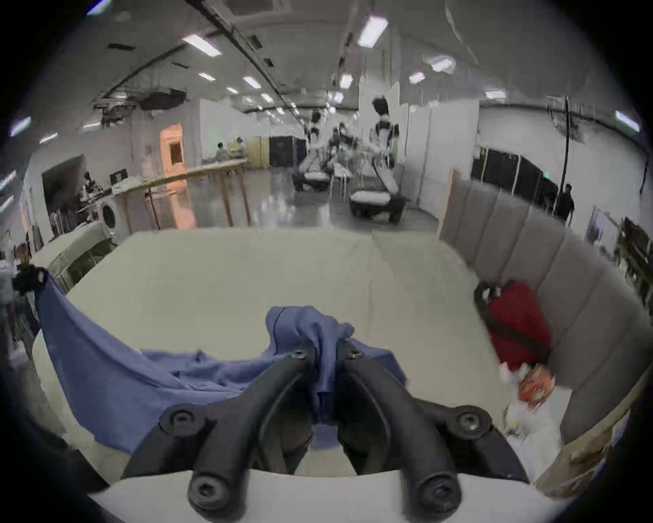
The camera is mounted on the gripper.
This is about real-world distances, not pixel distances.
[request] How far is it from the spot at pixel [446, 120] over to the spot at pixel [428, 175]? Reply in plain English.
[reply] The estimated distance from the spot at pixel [428, 175] to the spot at pixel [446, 120] is 0.93 m.
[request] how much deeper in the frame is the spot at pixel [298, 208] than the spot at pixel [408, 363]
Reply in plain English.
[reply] Along the optical axis, the spot at pixel [298, 208] lies beyond the spot at pixel [408, 363] by 2.42 m.
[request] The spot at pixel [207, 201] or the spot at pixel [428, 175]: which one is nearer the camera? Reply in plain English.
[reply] Of the two, the spot at pixel [207, 201] and the spot at pixel [428, 175], the one nearest the camera is the spot at pixel [428, 175].
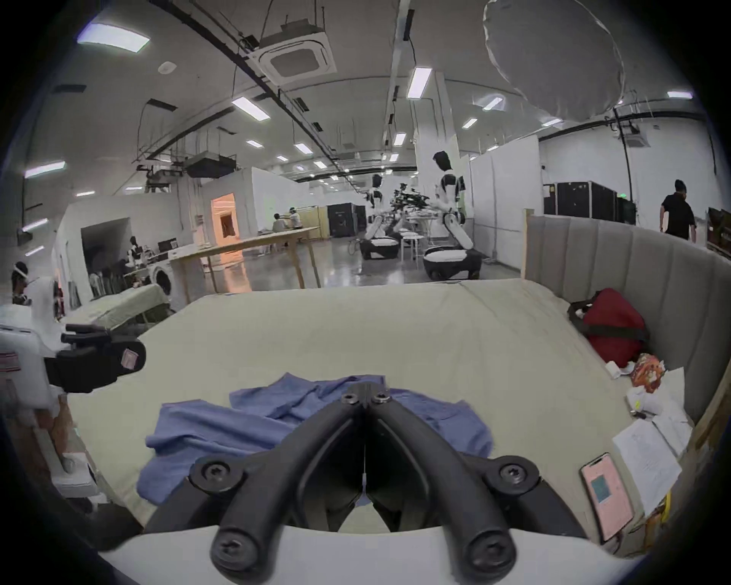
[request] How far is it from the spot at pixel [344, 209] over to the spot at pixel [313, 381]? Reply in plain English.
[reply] The estimated distance from the spot at pixel [313, 381] to the spot at pixel [344, 209] is 7.81 m.
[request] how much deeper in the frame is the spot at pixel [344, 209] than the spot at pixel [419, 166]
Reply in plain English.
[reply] Along the optical axis, the spot at pixel [344, 209] lies beyond the spot at pixel [419, 166] by 2.49 m.
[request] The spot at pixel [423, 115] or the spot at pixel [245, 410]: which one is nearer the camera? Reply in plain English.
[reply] Of the two, the spot at pixel [423, 115] and the spot at pixel [245, 410], the one nearest the camera is the spot at pixel [245, 410].
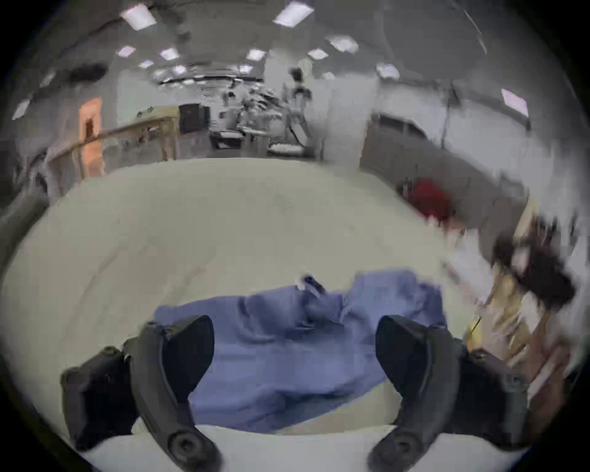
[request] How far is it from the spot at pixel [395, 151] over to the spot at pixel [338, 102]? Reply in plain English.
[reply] The estimated distance from the spot at pixel [338, 102] to the spot at pixel [395, 151] is 2.56 m.
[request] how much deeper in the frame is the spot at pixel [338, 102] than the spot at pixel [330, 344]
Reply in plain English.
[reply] Along the optical axis, the spot at pixel [338, 102] lies beyond the spot at pixel [330, 344] by 2.36 m.
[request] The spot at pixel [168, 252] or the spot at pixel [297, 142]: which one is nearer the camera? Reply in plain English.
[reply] Of the two, the spot at pixel [168, 252] and the spot at pixel [297, 142], the one nearest the camera is the spot at pixel [168, 252].
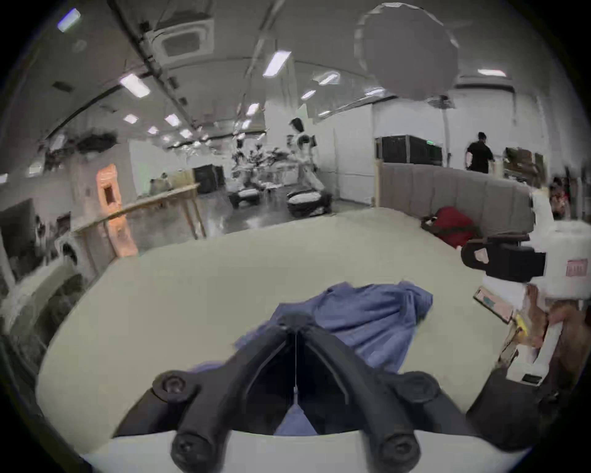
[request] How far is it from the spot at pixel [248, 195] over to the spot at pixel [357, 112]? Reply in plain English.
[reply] The estimated distance from the spot at pixel [357, 112] to the spot at pixel [248, 195] is 2.68 m.
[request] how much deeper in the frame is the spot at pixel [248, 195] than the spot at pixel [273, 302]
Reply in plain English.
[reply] Along the optical axis, the spot at pixel [248, 195] lies beyond the spot at pixel [273, 302] by 3.12 m.
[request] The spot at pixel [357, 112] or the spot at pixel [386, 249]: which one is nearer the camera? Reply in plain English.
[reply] Of the two, the spot at pixel [357, 112] and the spot at pixel [386, 249], the one nearest the camera is the spot at pixel [386, 249].
